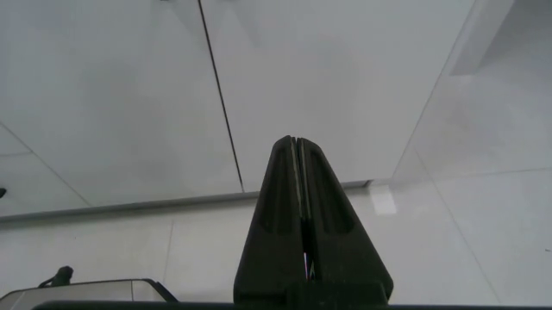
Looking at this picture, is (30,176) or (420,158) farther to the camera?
(420,158)

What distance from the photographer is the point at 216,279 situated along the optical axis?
66.7cm

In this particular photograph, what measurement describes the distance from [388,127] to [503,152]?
554 millimetres

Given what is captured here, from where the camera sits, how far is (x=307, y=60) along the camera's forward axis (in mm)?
433

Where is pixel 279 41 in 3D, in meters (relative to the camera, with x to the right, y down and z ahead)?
(0.007, -0.165, 0.402)

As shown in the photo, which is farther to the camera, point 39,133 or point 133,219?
point 133,219

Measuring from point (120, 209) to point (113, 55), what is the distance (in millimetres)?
552

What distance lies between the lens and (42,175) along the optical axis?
58.5cm

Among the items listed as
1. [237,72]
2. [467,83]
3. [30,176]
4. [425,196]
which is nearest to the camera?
[237,72]

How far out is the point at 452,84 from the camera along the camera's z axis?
1.06m

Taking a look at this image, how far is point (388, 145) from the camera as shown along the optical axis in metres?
0.63

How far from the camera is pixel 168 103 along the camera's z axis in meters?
0.47

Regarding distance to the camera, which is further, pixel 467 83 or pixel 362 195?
pixel 467 83

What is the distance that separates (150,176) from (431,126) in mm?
882

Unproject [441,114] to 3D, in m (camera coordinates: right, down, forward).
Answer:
(0.582, -0.146, 0.968)

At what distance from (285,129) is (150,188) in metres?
0.36

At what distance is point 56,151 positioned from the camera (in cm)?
53.2

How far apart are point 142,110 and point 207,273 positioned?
0.42 meters

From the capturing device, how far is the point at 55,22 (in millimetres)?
343

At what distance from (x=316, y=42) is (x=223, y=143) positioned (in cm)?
26.9

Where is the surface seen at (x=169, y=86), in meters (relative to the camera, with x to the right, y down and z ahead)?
(-0.169, -0.110, 0.442)

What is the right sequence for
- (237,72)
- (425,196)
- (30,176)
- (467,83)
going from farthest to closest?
(467,83) → (425,196) → (30,176) → (237,72)

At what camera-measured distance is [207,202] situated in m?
0.80
